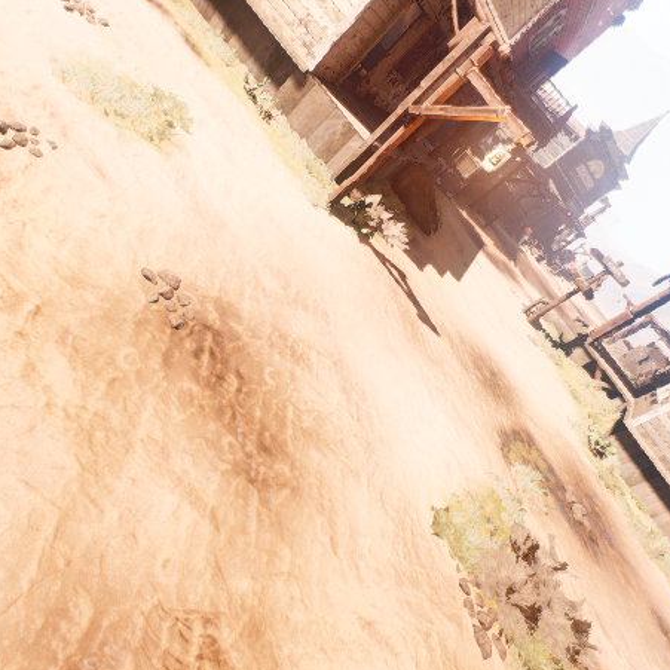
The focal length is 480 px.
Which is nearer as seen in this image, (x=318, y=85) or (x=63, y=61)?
(x=63, y=61)

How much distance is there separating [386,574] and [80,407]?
9.07ft

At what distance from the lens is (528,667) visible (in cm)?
468

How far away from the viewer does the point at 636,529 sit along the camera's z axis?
11035 mm

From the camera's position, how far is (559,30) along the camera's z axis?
20.1m

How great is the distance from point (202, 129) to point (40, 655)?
6.07 metres

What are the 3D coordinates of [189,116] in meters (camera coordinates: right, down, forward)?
(-1.98, -2.97, 6.32)

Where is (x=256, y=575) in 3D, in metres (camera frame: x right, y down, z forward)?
(-0.51, 1.55, 3.12)

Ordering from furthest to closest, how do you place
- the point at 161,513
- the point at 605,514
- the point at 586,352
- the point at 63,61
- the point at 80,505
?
the point at 586,352, the point at 605,514, the point at 63,61, the point at 161,513, the point at 80,505

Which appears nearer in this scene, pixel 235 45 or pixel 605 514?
pixel 235 45

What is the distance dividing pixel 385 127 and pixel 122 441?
7473 millimetres

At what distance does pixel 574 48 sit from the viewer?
87.2ft

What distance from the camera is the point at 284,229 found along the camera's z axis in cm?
651

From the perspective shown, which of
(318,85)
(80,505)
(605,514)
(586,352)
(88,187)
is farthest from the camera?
(586,352)

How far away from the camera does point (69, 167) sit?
4.02m

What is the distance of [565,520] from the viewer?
8050mm

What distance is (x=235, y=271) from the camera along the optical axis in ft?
16.4

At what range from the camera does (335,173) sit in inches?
358

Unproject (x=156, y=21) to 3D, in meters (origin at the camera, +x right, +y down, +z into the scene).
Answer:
(-2.87, -5.04, 7.43)

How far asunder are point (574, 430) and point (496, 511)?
708 centimetres

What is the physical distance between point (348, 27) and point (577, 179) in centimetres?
3547

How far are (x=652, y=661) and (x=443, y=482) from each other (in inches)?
193

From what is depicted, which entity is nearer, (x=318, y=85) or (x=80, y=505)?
(x=80, y=505)
